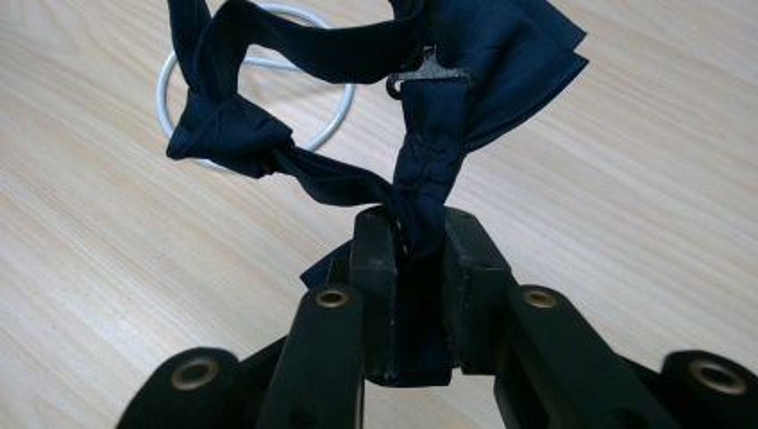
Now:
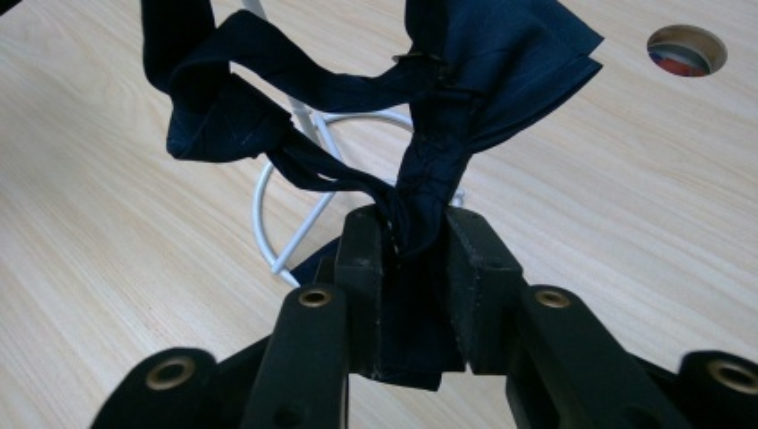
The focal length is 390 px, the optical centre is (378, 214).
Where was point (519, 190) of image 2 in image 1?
hidden
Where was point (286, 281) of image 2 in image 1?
hidden
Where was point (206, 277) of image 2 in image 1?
[111, 161]
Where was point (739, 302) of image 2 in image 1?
[579, 157]
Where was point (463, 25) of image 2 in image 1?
moved
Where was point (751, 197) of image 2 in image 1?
[597, 76]
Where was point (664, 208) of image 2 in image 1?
hidden
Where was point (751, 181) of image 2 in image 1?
[598, 64]
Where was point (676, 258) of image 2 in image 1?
[535, 125]
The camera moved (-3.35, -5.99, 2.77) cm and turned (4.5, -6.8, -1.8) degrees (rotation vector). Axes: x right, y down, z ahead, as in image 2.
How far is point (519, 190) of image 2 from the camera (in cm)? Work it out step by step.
In image 1: hidden, so can't triangulate
Depth by eye ≈ 24.6 cm
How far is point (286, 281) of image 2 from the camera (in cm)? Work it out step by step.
In image 1: hidden, so can't triangulate
Depth by eye ≈ 23.6 cm
